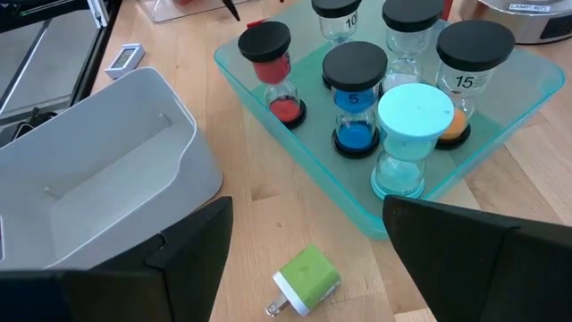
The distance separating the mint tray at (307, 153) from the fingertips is 0.115 meters.
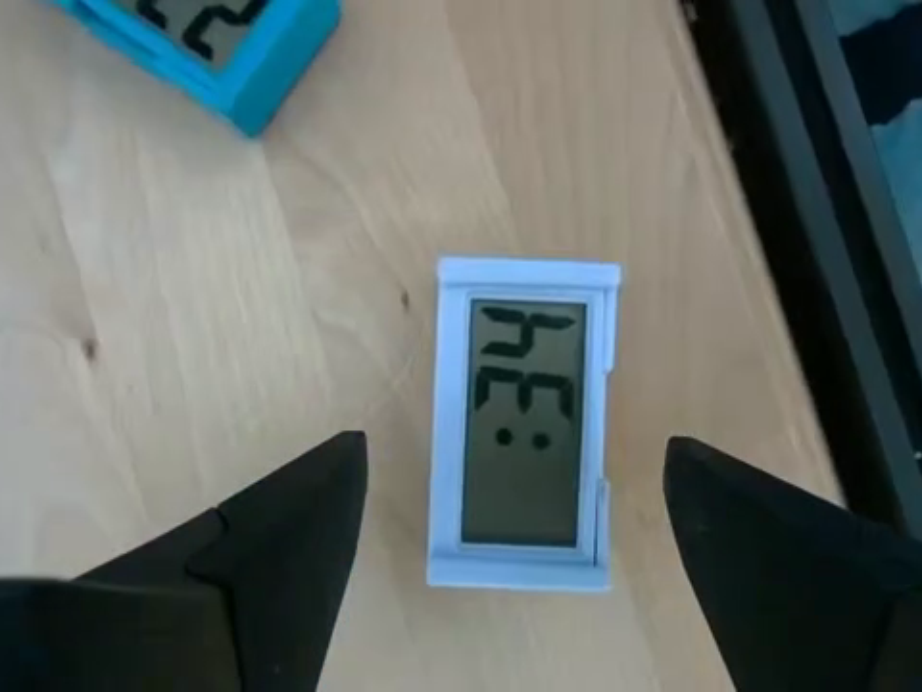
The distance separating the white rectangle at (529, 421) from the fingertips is 0.012 meters.
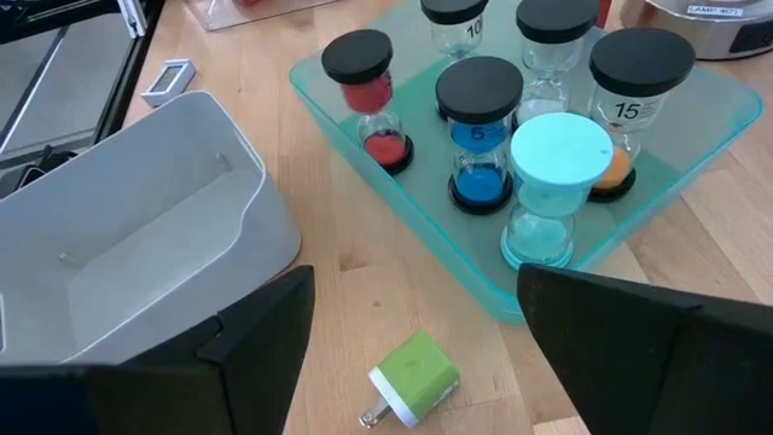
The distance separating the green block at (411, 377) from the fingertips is 0.113 meters.
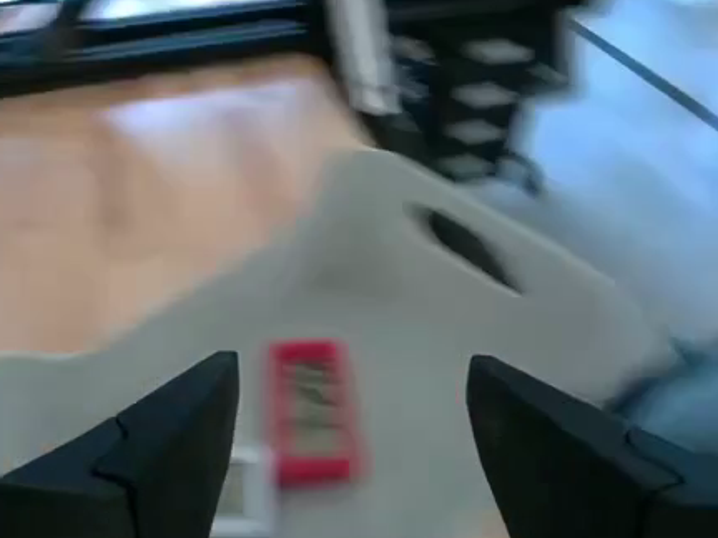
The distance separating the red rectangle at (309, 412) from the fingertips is 0.123 meters.
